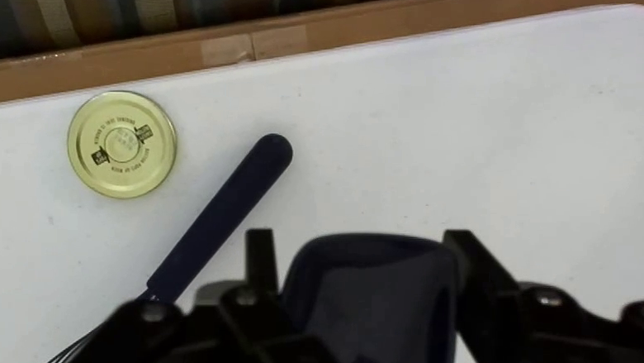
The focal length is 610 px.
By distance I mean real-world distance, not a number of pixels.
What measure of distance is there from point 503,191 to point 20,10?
1.143ft

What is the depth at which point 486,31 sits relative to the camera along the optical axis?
39.3cm

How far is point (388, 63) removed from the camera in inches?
15.28

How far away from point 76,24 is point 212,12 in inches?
3.82

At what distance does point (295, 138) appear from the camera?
0.39 m

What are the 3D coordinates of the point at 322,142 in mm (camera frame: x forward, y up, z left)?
(390, 25, 0)

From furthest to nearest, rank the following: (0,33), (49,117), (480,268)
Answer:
(0,33) > (49,117) > (480,268)

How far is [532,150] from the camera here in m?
0.41

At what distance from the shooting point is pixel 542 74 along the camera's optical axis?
1.316 ft

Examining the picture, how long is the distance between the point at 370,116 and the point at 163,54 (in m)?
0.14

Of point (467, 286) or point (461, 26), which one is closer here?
point (467, 286)

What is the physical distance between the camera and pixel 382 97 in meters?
0.39

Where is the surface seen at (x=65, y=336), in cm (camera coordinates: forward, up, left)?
(38.7, -10.4, 17.1)

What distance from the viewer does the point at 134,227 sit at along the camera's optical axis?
381 millimetres

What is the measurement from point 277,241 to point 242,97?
9.6 cm

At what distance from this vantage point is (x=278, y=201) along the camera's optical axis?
15.44 inches

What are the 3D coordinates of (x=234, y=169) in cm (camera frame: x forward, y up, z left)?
(38.5, 0.8, 5.7)

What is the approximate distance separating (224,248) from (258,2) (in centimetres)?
17.7

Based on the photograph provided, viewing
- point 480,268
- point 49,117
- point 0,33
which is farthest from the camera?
point 0,33

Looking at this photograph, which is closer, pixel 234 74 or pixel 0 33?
pixel 234 74

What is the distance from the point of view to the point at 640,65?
0.41 meters

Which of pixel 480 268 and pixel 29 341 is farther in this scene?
pixel 29 341

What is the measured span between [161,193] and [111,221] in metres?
0.04
